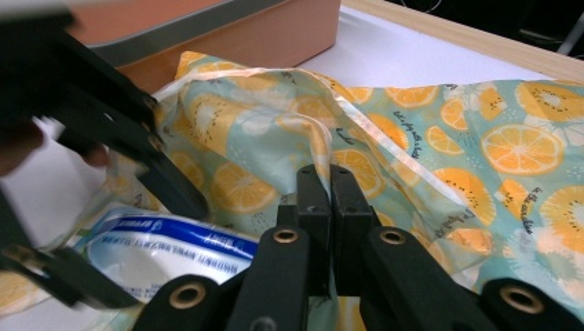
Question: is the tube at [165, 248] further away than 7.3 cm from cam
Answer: yes

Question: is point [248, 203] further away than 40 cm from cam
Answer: no

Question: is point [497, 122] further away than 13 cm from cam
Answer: yes

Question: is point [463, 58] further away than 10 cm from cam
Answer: yes

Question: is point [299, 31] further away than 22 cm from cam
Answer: yes

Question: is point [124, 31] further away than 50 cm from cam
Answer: no

